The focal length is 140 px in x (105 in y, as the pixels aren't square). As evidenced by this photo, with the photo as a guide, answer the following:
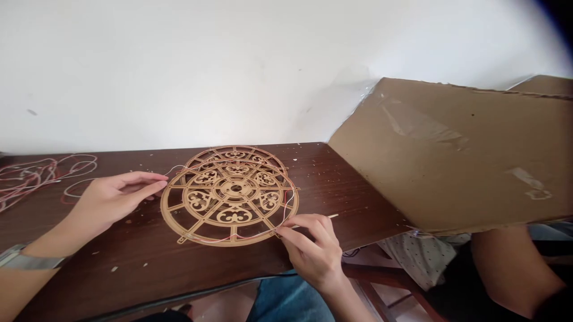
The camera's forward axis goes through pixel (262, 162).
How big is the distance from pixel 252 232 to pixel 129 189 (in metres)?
0.249

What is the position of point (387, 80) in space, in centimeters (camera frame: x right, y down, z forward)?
(30.6, -26.5, 35.2)

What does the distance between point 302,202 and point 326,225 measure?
0.390ft

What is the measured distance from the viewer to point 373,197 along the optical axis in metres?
0.380

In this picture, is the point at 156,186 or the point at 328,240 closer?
the point at 328,240

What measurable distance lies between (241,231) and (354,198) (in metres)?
0.293

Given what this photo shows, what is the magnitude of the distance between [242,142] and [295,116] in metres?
0.184

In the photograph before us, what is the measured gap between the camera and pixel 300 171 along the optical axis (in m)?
0.412

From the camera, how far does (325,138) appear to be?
53.5 centimetres

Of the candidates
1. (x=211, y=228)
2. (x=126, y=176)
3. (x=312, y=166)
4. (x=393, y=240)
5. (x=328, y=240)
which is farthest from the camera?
(x=393, y=240)

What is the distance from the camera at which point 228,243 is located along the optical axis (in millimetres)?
202

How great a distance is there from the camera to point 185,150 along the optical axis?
41.6 centimetres

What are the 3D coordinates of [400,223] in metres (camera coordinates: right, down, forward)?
(0.322, 0.184, 0.336)

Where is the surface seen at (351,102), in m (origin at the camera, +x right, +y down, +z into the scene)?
(0.255, -0.227, 0.409)

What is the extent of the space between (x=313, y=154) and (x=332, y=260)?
1.220 ft

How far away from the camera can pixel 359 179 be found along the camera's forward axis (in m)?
0.424

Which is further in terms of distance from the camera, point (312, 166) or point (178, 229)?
point (312, 166)

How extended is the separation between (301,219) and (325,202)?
0.155m

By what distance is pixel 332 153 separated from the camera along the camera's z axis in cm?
50.4

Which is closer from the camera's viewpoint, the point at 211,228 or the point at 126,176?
the point at 126,176

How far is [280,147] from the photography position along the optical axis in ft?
1.594

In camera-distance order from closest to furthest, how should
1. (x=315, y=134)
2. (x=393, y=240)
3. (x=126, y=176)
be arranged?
(x=126, y=176) → (x=315, y=134) → (x=393, y=240)

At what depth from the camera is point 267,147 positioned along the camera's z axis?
471mm
